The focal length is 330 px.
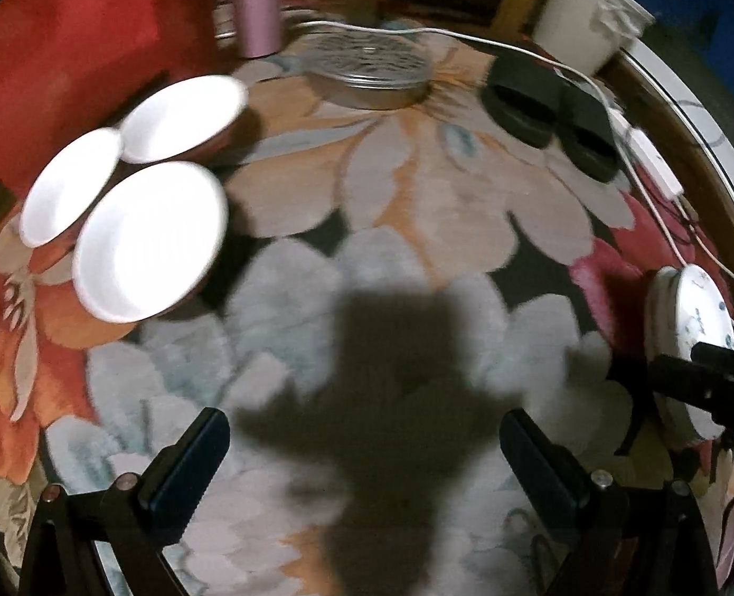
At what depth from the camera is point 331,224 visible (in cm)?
22.8

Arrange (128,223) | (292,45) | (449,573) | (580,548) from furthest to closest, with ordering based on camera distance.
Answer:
1. (292,45)
2. (128,223)
3. (449,573)
4. (580,548)

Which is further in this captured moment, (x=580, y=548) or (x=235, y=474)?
(x=235, y=474)

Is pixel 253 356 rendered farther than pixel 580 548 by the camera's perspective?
Yes

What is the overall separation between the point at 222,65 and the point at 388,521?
47.5 cm

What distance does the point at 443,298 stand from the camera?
21.9cm

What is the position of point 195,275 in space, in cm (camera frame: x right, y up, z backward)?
(-9.0, 1.3, -15.6)

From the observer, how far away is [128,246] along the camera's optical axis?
0.591 feet

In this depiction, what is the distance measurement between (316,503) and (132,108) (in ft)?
1.414

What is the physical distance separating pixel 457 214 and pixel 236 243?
6.63 inches

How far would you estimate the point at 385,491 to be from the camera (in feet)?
0.561

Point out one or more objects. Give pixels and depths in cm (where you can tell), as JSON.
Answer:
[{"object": "pink tumbler", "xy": [259, 9]}, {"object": "round metal-rimmed lid", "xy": [369, 73], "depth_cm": 24.9}, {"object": "red cloth", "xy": [53, 62]}, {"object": "power strip", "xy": [649, 158]}]

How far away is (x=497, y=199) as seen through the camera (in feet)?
0.854

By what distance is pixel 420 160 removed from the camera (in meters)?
0.263

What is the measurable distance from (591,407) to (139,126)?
441 millimetres

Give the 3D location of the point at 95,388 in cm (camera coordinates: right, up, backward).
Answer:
(-19.1, -5.9, -16.3)

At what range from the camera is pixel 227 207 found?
0.731 ft

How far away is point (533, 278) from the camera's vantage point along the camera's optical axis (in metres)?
0.237
